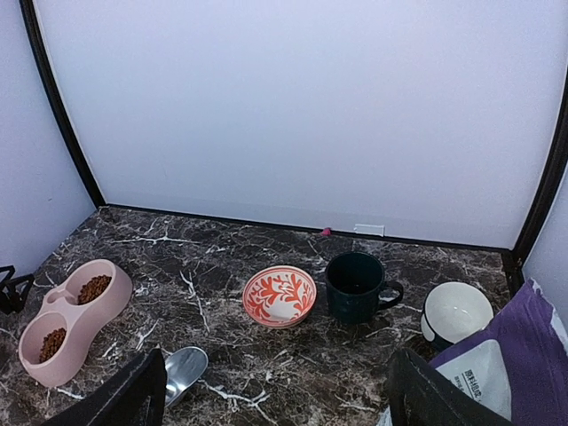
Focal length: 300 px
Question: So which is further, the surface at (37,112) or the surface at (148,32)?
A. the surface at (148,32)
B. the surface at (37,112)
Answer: B.

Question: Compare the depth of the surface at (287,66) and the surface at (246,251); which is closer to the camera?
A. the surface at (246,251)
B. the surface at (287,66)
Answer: B.

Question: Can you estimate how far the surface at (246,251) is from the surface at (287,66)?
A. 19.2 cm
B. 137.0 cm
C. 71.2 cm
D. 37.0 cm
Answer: D.

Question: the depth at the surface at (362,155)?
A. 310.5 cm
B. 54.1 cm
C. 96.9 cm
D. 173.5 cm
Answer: B.

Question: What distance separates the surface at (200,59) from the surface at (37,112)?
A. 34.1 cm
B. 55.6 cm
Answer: B.

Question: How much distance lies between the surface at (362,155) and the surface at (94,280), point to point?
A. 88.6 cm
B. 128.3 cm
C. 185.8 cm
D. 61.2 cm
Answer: D.

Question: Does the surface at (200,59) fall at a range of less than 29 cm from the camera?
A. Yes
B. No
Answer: B.

